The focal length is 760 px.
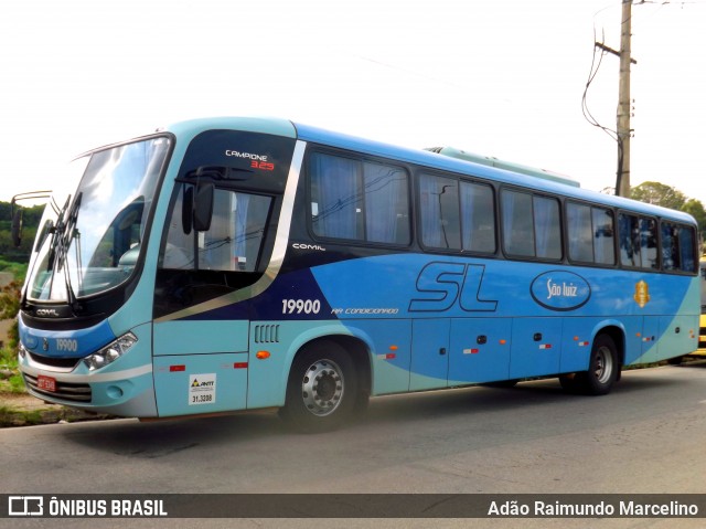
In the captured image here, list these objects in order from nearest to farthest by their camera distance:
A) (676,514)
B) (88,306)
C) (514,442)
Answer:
(676,514) → (88,306) → (514,442)

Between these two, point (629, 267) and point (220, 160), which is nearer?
point (220, 160)

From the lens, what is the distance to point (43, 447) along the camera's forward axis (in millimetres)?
7348

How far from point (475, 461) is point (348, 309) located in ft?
7.75

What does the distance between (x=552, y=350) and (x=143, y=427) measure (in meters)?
6.64

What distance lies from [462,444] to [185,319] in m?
3.28

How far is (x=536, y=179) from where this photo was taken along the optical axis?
1232cm

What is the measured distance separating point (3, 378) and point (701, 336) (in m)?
17.1

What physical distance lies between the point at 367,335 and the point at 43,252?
147 inches

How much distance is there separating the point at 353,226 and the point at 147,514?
4524mm

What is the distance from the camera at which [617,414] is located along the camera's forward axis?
10953 millimetres

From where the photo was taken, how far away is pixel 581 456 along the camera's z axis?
777 cm

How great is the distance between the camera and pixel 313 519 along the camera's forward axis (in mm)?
5352

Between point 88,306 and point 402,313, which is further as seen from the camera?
point 402,313

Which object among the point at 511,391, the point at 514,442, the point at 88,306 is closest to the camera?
the point at 88,306

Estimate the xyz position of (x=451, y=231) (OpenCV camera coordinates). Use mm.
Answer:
(1354, -454, 10414)

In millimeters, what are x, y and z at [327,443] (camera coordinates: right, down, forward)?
(-275, 1893, 8047)

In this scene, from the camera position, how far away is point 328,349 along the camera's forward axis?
342 inches

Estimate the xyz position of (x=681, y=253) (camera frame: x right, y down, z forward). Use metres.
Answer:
(6.88, -0.23, 15.91)

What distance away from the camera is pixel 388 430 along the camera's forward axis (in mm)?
9055

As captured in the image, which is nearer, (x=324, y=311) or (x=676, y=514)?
(x=676, y=514)

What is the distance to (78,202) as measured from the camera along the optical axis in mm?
7906

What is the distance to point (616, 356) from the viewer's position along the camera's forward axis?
1392 centimetres
